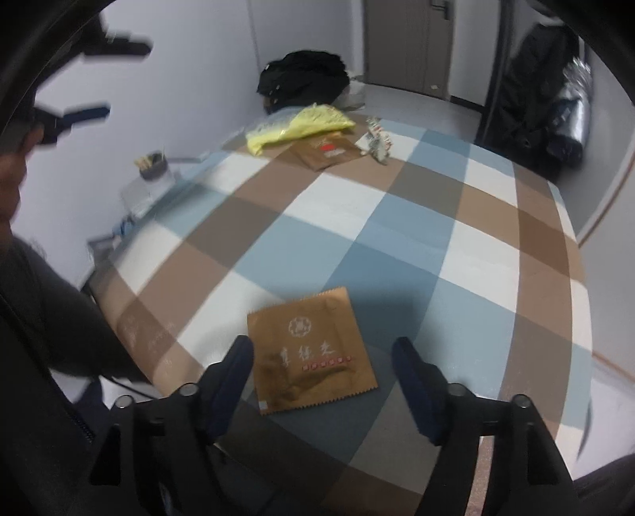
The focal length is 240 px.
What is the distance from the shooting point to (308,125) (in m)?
0.237

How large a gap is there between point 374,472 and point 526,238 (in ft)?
0.678

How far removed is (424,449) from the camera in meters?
0.090

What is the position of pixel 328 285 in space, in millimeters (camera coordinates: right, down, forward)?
(2, 7, 146)

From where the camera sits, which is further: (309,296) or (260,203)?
(260,203)

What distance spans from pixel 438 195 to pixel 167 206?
0.257 m

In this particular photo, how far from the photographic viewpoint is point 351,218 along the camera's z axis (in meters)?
0.175

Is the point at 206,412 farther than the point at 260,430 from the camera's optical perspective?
No

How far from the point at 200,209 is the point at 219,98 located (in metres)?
1.058

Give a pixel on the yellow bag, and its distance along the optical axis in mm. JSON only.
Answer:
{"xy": [301, 124], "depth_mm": 236}

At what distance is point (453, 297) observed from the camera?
13.5 centimetres

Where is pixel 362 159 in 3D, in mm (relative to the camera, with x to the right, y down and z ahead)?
(37, -113, 220)

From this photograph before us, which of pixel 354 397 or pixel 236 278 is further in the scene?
pixel 236 278

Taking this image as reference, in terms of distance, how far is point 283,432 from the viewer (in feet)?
0.332

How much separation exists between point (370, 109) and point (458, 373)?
1.711m

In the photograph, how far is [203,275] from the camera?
6.13 inches

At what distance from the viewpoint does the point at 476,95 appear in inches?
55.68

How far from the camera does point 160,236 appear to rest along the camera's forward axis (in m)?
0.180
